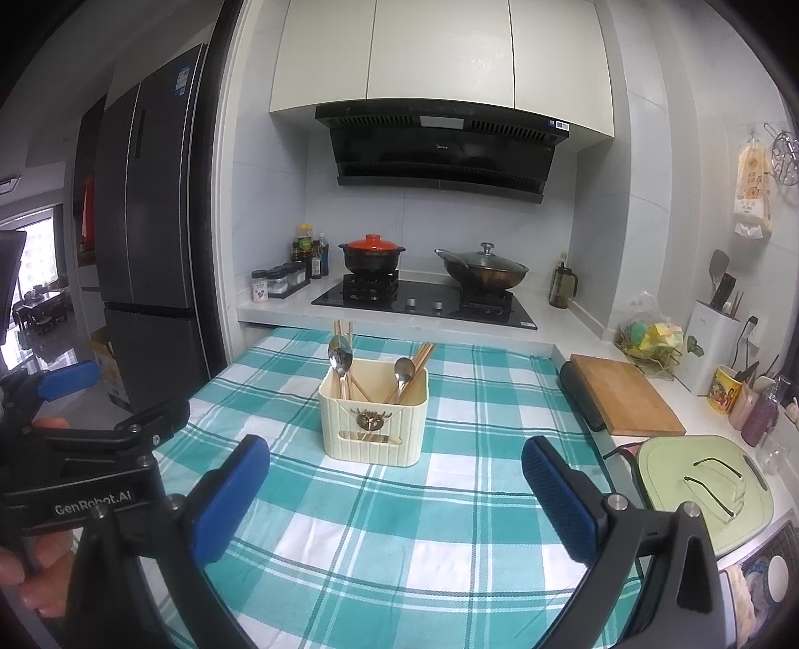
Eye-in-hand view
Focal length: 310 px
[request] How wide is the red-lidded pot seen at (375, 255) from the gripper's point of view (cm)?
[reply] About 19.6 centimeters.
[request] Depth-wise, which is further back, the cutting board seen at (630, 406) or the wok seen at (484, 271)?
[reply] Farther: the wok
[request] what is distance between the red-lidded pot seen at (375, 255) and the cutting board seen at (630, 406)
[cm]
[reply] I'd say 88.4 centimeters.
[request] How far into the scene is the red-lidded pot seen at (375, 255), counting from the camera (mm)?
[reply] Looks like 1026 millimeters.
